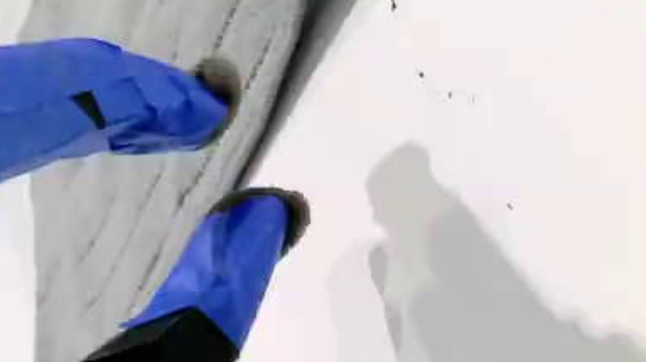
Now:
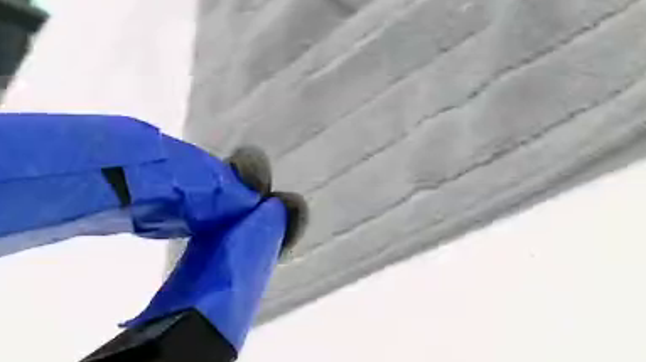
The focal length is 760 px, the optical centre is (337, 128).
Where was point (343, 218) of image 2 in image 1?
[142, 248]
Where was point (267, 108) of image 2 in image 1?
[88, 183]
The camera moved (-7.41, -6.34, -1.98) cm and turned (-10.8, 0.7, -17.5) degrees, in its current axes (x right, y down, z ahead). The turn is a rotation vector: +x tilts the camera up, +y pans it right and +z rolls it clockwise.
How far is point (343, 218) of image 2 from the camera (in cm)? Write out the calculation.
Match in image 1: (142, 248)
Lens distortion: small
Corrected for the turn = (142, 248) rotated by (10.8, -0.7, 17.5) degrees = (128, 41)
Shift in x = 128 - 343 = -215 px
Pixels from centre = 128 - 337 = -209 px
Depth = (focal length * move right - pixels from centre * move ahead) / shift = (760 * (-7.41) - (-209) * (-1.98)) / (-215) = (-5631.6 - 413.82) / (-215) = -6045.42 / (-215) = 28.1 cm
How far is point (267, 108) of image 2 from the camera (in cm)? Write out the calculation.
Match in image 1: (88, 183)
Lens distortion: small
Corrected for the turn = (88, 183) rotated by (10.8, -0.7, 17.5) degrees = (91, -39)
Shift in x = 91 - 267 = -176 px
Pixels from centre = 91 - 337 = -246 px
Depth = (focal length * move right - pixels from centre * move ahead) / shift = (760 * (-7.41) - (-246) * (-1.98)) / (-176) = (-5631.6 - 487.08) / (-176) = -6118.68 / (-176) = 34.8 cm
